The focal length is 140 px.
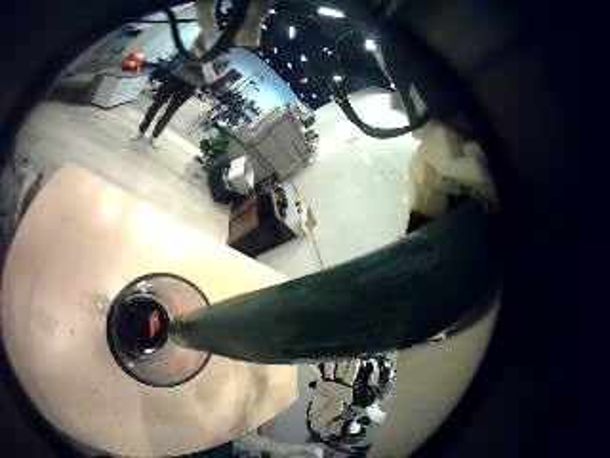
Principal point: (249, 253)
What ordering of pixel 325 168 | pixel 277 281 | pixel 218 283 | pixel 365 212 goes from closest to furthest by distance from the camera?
1. pixel 218 283
2. pixel 277 281
3. pixel 365 212
4. pixel 325 168

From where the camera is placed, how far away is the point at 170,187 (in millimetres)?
1346

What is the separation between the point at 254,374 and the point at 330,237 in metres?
1.308

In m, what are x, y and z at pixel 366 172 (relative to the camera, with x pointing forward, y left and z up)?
(1.161, -1.327, 0.911)

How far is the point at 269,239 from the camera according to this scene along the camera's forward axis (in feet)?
5.272

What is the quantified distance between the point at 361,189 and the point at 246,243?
1416mm

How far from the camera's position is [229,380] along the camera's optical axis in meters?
0.359

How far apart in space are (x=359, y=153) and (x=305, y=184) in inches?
34.07

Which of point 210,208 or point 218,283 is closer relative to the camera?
point 218,283

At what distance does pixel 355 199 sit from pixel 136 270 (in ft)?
5.769

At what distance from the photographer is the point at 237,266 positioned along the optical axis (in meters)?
0.605

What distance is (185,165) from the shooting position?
1646 mm

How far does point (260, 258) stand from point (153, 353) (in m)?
1.680

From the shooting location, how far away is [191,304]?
0.174m

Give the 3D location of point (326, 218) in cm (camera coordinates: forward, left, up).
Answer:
(138.1, -83.1, 37.4)

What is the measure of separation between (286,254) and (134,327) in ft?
5.004

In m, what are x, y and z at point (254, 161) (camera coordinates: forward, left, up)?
(1.814, -0.079, 1.317)

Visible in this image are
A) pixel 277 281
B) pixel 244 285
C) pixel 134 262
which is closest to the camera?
pixel 134 262

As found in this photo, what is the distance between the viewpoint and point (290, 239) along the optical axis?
161.0 centimetres

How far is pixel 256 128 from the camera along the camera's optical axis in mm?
1577

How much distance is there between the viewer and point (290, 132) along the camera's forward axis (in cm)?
146.5

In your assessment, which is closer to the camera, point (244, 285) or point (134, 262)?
point (134, 262)

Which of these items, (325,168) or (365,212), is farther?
(325,168)
